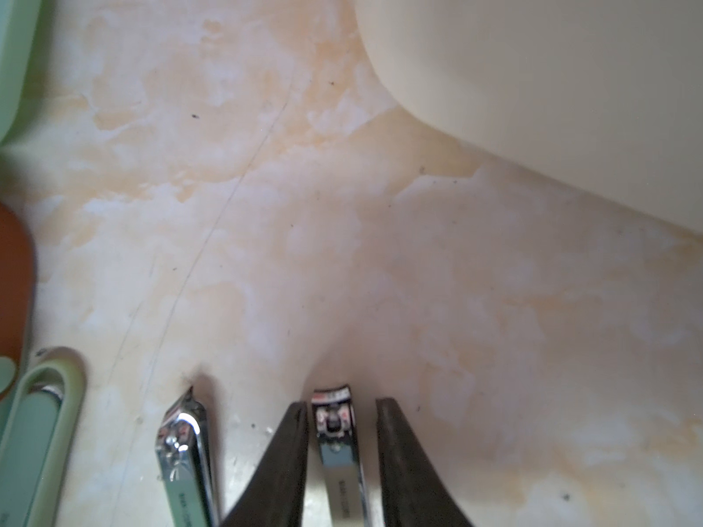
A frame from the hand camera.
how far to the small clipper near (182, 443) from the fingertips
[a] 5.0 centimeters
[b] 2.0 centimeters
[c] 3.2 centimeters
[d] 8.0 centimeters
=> [a]
